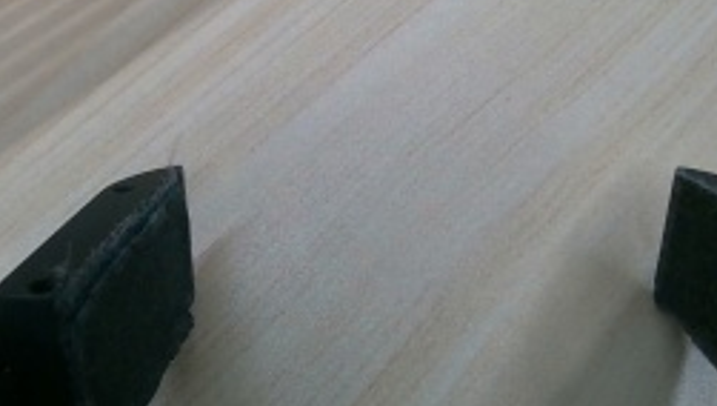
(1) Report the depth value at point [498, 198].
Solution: 11.3 centimeters.
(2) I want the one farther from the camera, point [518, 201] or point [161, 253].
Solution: Point [518, 201].
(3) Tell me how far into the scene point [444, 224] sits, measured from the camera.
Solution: 11.1 centimeters.
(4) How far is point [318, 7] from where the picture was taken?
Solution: 13.2 centimeters.
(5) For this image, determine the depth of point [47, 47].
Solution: 12.8 centimeters.
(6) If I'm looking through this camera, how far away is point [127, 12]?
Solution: 13.2 centimeters.
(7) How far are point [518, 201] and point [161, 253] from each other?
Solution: 6.3 centimeters.
